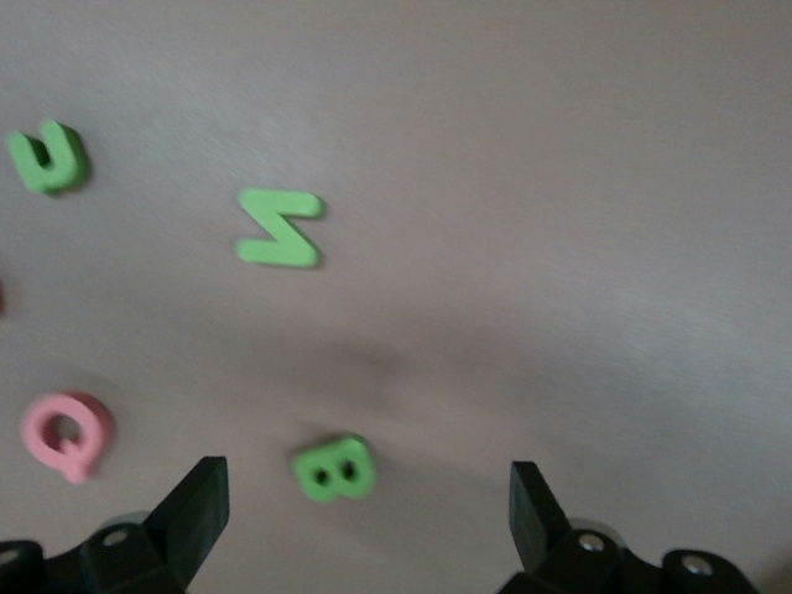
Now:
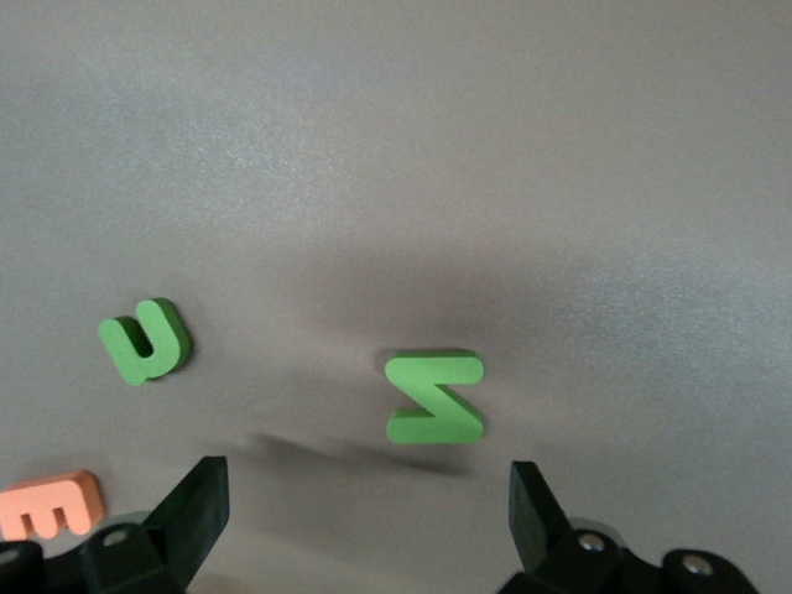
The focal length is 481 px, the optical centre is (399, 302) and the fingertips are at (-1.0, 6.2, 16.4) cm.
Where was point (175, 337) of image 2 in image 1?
[74, 157]
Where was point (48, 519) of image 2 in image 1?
out of view
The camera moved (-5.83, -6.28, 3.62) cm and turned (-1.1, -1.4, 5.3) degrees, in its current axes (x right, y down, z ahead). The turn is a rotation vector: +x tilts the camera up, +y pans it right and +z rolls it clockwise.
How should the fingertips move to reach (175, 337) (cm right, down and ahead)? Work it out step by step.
Match in image 1: (74, 157)
Lens distortion: small
Corrected for the turn = (74, 157) rotated by (1.1, 1.4, -5.3) degrees = (77, 179)
Disparity in y = 179 - 337 = -158 px
Pixels from centre = 179 - 302 = -123 px
Depth = (focal length * move down - pixels from centre * move ahead) / disparity = (481 * (-6.28) - (-123) * 3.62) / (-158) = (-3020.68 - (-445.26)) / (-158) = -2575.42 / (-158) = 16.3 cm
Right of the camera = (x - centre x) * depth / focal length = (175 - 399) * 16.3 / 481 = -7.6 cm
Down from the camera = (y - centre y) * depth / focal length = (337 - 302) * 16.3 / 481 = 1.2 cm
Offset = (right, down, depth) - fingertips = (-7.6, 1.2, 16.3) - (-1.0, 6.2, 16.4) = (-6.6, -5.0, -0.1) cm
Would closing now pinch that exact spot? no
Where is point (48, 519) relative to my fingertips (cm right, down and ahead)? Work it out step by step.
Match in image 1: out of view, so can't triangulate
Depth by eye ≈ 16.6 cm
Right of the camera = (x - centre x) * depth / focal length = (48 - 399) * 16.6 / 481 = -12.1 cm
Down from the camera = (y - centre y) * depth / focal length = (519 - 302) * 16.6 / 481 = 7.5 cm
Offset = (right, down, depth) - fingertips = (-12.1, 7.5, 16.6) - (-1.0, 6.2, 16.4) = (-11.1, 1.3, 0.2) cm
Would closing now pinch that exact spot? no
